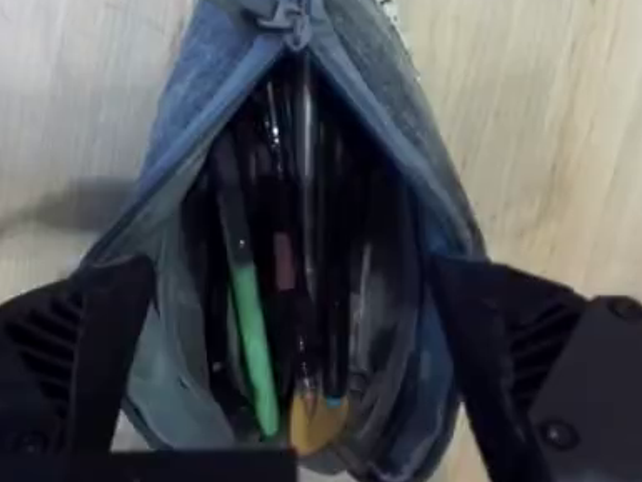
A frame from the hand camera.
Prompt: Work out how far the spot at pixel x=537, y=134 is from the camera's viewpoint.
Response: 305 mm

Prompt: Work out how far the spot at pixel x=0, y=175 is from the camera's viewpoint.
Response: 257 mm

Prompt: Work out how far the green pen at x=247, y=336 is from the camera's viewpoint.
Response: 251 mm

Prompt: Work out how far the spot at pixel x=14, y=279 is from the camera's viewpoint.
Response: 264 mm

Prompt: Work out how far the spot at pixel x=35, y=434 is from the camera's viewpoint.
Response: 110 mm

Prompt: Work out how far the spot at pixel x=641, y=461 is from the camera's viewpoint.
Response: 109 mm

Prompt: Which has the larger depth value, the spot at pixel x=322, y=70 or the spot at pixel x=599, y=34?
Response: The spot at pixel x=599, y=34

